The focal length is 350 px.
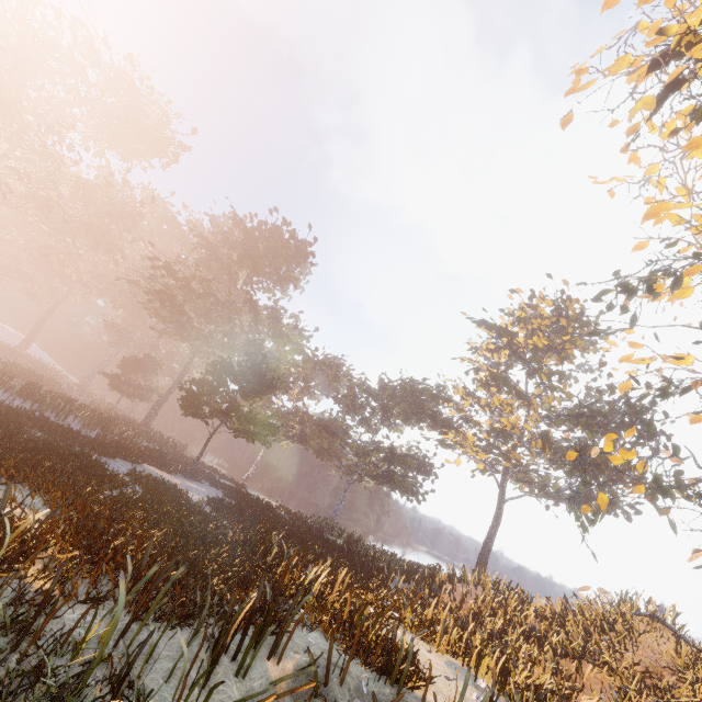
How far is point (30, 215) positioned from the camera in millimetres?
38094

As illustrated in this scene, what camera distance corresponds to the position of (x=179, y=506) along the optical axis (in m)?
12.2

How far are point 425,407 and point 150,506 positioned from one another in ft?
105

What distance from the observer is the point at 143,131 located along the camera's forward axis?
43.7 metres

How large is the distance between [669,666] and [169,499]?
752 inches

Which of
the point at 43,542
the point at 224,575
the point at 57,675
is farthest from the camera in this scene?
the point at 224,575

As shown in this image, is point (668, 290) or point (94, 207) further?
point (94, 207)

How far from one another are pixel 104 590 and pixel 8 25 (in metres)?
50.8

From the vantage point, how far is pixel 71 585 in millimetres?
5254

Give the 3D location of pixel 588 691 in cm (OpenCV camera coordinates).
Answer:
(859, 1233, 1270)

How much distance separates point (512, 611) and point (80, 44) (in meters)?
57.9

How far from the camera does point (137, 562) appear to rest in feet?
21.9

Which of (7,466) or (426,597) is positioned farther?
(426,597)

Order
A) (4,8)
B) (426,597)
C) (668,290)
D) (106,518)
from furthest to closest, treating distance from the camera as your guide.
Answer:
(4,8)
(668,290)
(426,597)
(106,518)

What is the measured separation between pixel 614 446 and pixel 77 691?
110 ft

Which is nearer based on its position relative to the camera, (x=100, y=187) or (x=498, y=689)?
(x=498, y=689)

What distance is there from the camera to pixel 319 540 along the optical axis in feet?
66.7

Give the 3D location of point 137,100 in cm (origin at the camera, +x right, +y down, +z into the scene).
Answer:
(-2427, -2852, 3994)

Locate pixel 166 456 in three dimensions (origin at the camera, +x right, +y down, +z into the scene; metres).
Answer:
(-13.07, 7.48, 24.81)

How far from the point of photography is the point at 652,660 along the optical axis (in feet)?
44.1

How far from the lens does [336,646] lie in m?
7.64

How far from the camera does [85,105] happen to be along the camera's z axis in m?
35.7

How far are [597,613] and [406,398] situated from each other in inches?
992
